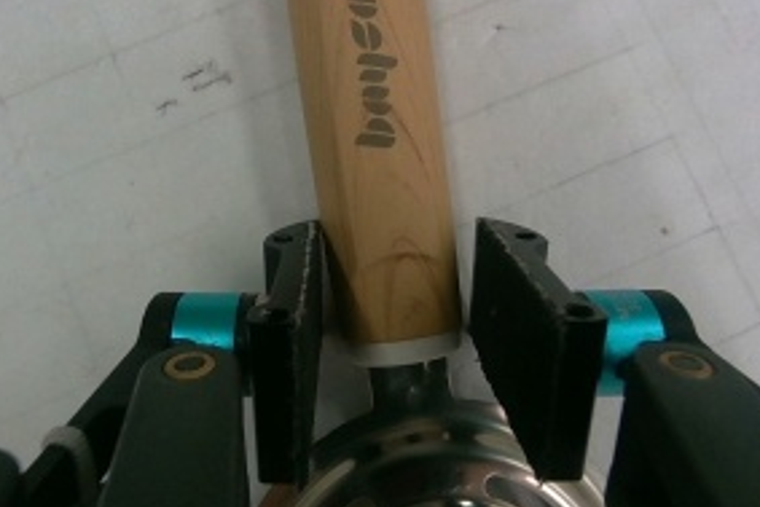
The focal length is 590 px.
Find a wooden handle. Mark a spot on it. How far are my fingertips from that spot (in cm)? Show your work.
Where the fingertips would meet: at (383, 280), depth ≈ 11.2 cm
Wooden handle: at (361, 17), depth ≈ 8.6 cm
Forward = object depth − fingertip depth = 8.6 − 11.2 = -2.6 cm
Right of the fingertips ≈ -0.5 cm
Down from the fingertips ≈ -4.1 cm
Straight-line distance = √(forward² + right² + down²) = √((-2.6)² + (-0.5)² + (-4.1)²) = 4.9 cm
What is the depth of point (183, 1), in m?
0.12
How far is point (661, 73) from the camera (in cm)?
11.3
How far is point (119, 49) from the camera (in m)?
0.12
